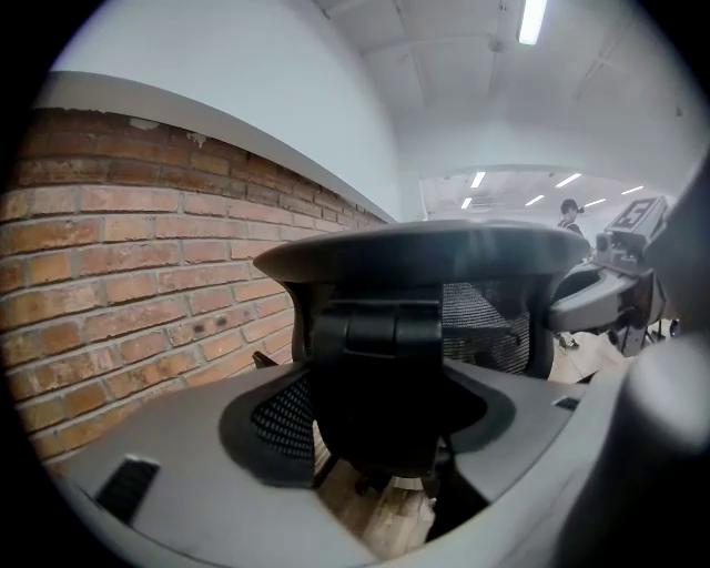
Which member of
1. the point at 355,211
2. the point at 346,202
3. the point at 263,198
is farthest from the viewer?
the point at 355,211

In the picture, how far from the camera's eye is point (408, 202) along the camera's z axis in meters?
1.79

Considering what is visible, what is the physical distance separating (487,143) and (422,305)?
2.48 meters

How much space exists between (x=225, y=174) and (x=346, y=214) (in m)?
0.65

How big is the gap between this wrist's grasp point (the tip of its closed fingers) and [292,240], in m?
0.55

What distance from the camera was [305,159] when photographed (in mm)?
440

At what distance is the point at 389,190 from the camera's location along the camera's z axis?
50.02 inches

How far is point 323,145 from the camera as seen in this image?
491 millimetres

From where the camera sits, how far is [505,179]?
2.96 m

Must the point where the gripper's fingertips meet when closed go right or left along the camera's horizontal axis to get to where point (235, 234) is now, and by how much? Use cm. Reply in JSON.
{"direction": "left", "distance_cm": 34.2}

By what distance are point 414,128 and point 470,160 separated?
0.81 meters

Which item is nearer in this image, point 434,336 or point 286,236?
point 434,336

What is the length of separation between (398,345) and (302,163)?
1.968 ft

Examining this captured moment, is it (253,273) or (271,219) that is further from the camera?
(271,219)

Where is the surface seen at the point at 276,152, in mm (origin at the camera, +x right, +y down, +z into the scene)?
(-245, -362, 379)

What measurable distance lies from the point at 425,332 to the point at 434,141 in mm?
2390

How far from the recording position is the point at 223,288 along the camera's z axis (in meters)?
0.34

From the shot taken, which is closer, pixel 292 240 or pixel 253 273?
pixel 253 273

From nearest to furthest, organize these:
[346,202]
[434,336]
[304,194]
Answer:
[434,336] < [304,194] < [346,202]

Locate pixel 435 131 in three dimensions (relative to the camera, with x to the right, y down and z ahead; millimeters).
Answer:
(880, -1794, 1535)

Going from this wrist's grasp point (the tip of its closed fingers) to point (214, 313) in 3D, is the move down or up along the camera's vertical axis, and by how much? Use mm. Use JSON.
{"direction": "down", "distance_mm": 29}

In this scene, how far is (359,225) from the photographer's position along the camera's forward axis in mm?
1058

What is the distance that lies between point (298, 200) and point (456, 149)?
6.641 feet

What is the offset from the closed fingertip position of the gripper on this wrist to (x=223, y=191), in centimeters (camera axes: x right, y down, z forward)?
(-36.5, -27.9, 21.6)

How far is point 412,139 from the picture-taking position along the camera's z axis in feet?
5.42

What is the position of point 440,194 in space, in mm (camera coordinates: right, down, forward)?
(2180, -2358, 4130)

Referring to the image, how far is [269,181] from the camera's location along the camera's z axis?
45.2 centimetres
